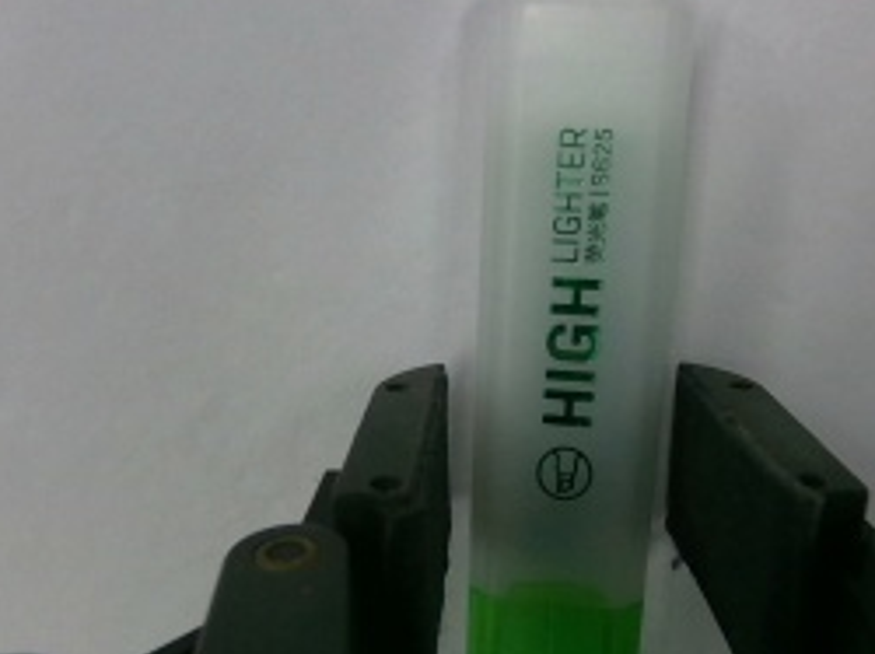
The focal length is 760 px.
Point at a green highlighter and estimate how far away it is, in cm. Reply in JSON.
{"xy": [586, 15], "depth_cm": 8.2}
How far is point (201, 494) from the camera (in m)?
0.12
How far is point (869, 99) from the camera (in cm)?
10.3
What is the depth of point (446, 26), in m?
0.11
